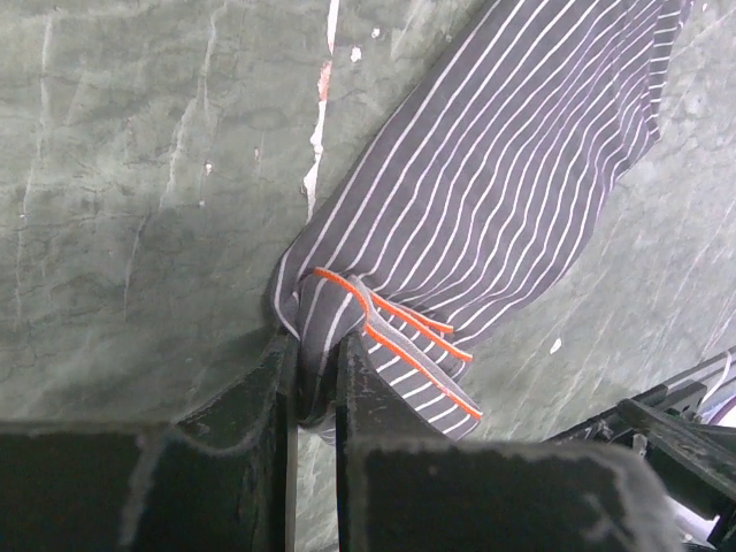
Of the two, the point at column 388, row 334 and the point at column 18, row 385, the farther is the point at column 388, row 334.
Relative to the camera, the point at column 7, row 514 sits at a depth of 0.029 m.
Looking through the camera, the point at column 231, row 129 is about 0.124 m away.
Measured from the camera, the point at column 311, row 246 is 0.148 m away.
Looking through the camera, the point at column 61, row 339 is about 0.116 m away.
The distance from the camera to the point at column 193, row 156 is 0.120 m.
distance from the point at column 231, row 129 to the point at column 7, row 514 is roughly 0.108 m
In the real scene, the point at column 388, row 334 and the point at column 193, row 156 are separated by 0.079 m, point to point.
